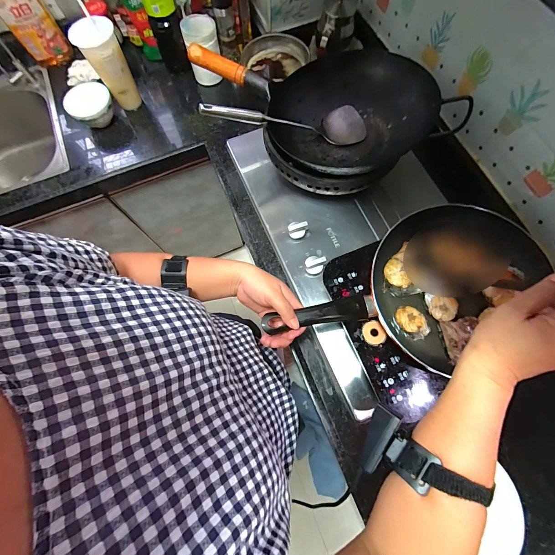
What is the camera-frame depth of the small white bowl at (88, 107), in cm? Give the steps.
Opposite edges: (62, 105), (112, 105)
Actual span parallel to the image plane ≈ 13.0 cm
Apparent span = 112 - 62 = 50 px
Focal length ≈ 280 px
Distance = focal length * actual span / apparent span = 280 * 13.0 / 50 = 72.8 cm
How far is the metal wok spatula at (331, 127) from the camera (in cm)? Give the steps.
Opposite edges: (199, 112), (361, 115)
Actual span parallel to the image plane ≈ 33.2 cm
Apparent span = sqrt((361 - 199)^2 + (115 - 112)^2) = 162 px
Distance = focal length * actual span / apparent span = 280 * 33.2 / 162 = 57.4 cm
